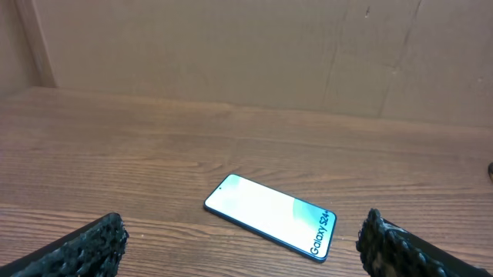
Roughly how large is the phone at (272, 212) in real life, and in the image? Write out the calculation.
Physical span: about 15.8 cm
Opposite edges: (216, 187), (331, 239)
Apparent span = sqrt((331 - 216)^2 + (239 - 187)^2) = 126 px
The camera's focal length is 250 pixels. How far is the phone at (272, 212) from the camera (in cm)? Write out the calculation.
Depth = focal length * physical span / apparent span = 250 * 15.8 / 126 = 31.3 cm
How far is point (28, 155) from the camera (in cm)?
38.9
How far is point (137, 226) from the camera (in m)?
0.291
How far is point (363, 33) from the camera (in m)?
0.534
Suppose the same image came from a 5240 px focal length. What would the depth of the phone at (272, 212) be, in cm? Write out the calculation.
Depth = focal length * physical span / apparent span = 5240 * 15.8 / 126 = 657.1 cm
